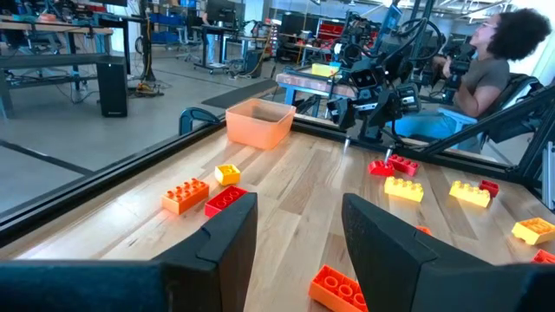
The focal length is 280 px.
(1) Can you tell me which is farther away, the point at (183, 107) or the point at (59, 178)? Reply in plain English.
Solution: Depth comparison of the point at (183, 107) and the point at (59, 178): the farther is the point at (183, 107).
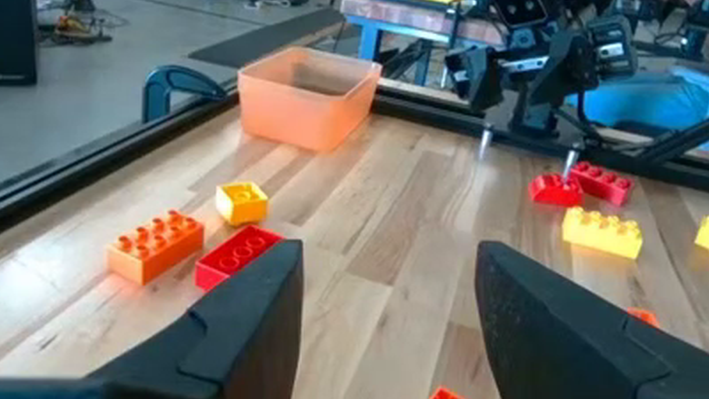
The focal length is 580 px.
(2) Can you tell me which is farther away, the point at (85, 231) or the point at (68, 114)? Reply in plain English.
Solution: Depth comparison of the point at (85, 231) and the point at (68, 114): the farther is the point at (68, 114).
